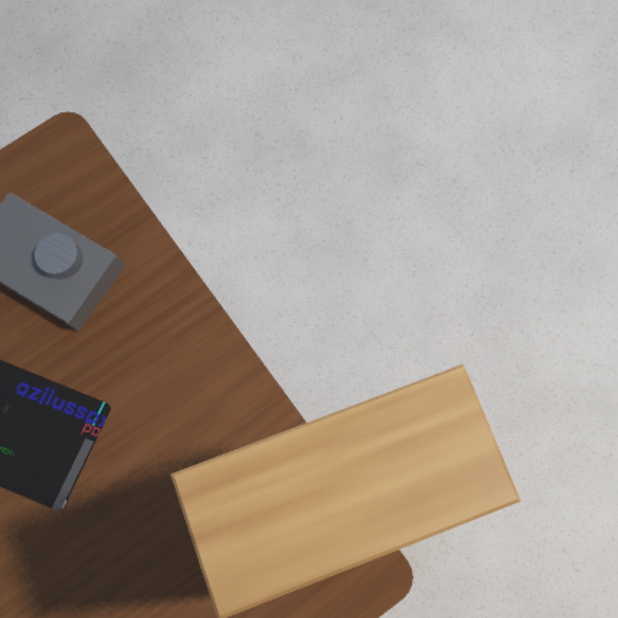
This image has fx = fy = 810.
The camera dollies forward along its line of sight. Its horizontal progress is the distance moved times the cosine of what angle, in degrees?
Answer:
72 deg
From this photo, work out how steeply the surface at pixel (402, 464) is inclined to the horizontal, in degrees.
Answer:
0 deg
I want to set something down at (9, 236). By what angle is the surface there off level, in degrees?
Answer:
0 deg
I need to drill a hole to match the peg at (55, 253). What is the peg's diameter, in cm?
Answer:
2 cm
